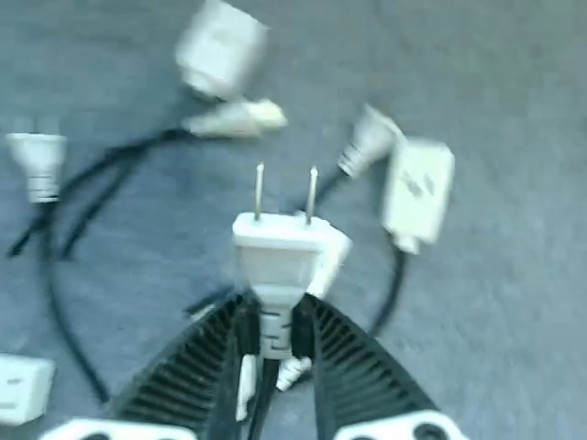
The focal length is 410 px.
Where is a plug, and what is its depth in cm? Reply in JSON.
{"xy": [25, 376], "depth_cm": 20.5}
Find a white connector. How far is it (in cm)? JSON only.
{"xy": [221, 49], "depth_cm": 22.9}
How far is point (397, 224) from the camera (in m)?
0.226
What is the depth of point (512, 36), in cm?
25.9
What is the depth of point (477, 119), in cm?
25.2
